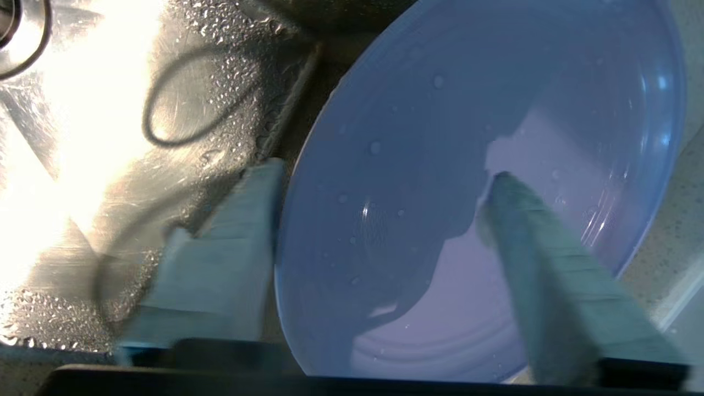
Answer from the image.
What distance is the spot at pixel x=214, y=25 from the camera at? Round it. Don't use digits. Twenty-nine centimetres.
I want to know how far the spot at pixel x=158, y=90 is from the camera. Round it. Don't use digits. Twenty-nine centimetres.
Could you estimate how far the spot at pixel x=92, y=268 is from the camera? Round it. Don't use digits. Thirty-two centimetres.
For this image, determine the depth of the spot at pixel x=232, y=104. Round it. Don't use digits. Thirty-two centimetres.
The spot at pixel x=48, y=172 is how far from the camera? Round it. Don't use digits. Twenty-nine centimetres.
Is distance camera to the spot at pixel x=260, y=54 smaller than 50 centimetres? Yes.
